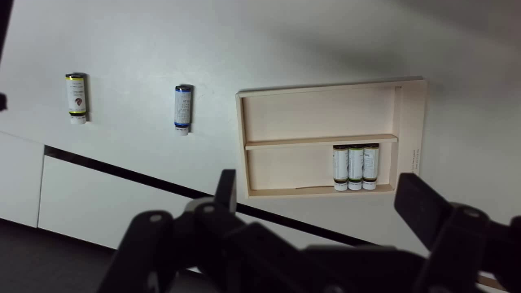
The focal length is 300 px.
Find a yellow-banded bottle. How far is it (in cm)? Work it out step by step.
Location: (76, 95)
Endpoints: (75, 73), (76, 123)
Span in the image = √((76 - 75)² + (123 - 73)²) = 50 px
Physical span ≈ 8.3 cm
Depth = focal length × physical span / span in the image = 300 × 8.3 / 50 = 49.8 cm
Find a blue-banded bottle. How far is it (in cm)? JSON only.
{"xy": [183, 107], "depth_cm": 47.4}
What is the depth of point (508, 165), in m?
0.507
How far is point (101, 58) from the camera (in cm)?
47.2
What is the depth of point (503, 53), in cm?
45.2
